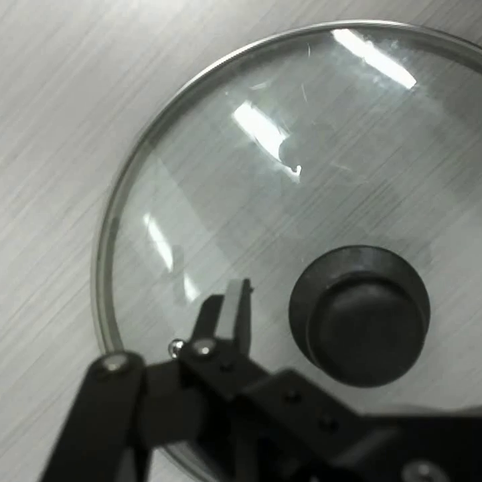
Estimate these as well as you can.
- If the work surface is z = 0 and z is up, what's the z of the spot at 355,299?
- Around 0.059 metres
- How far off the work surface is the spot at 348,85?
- Around 0.000 metres
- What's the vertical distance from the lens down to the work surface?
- Around 0.235 metres
